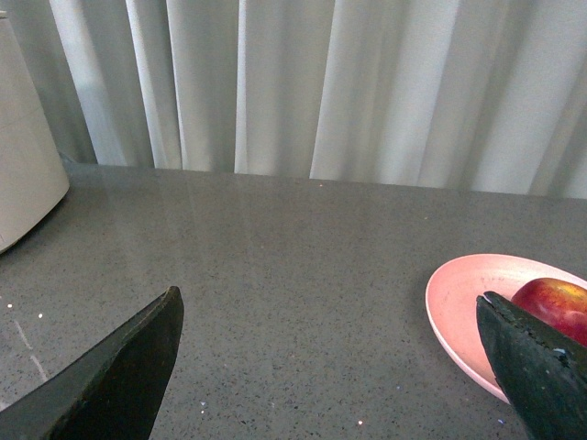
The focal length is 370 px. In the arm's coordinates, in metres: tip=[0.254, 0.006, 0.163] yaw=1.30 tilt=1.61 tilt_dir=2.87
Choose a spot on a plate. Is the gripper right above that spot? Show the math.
Plate: pixel (455, 286)
Spot straight below the gripper: below the image
Gap right in the image ≈ 0.201 m
Gap up in the image ≈ 0.286 m
Image right, in the arm's axes = (cos(yaw), sin(yaw)) = (cos(1.30), sin(1.30)) = (0.267, 0.964)
Image up, in the arm's axes = (-sin(yaw), cos(yaw)) = (-0.964, 0.267)
Move = gap right · image right + gap up · image up = 0.201 · (0.267, 0.964) + 0.286 · (-0.964, 0.267) = (-0.222, 0.270) m
Target = tip + move = (0.254, 0.006) + (-0.222, 0.270) = (0.032, 0.276) m
Distance to move = √((-0.222)² + 0.270²) = 0.350 m
Lined up (within 0.02 m)? 0.350 ≥ 0.02, so no
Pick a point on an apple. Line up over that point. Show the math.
Apple: pixel (557, 302)
Spot straight below the gripper: below the image
Gap right in the image ≈ 0.246 m
Gap up in the image ≈ 0.189 m
Image right, in the arm's axes = (cos(yaw), sin(yaw)) = (cos(1.30), sin(1.30)) = (0.267, 0.964)
Image up, in the arm's axes = (-sin(yaw), cos(yaw)) = (-0.964, 0.267)
Move = gap right · image right + gap up · image up = 0.246 · (0.267, 0.964) + 0.189 · (-0.964, 0.267) = (-0.117, 0.288) m
Target = tip + move = (0.254, 0.006) + (-0.117, 0.288) = (0.137, 0.294) m
Distance to move = √((-0.117)² + 0.288²) = 0.311 m
Lined up to begin with (within 0.02 m)? 0.311 ≥ 0.02, so no
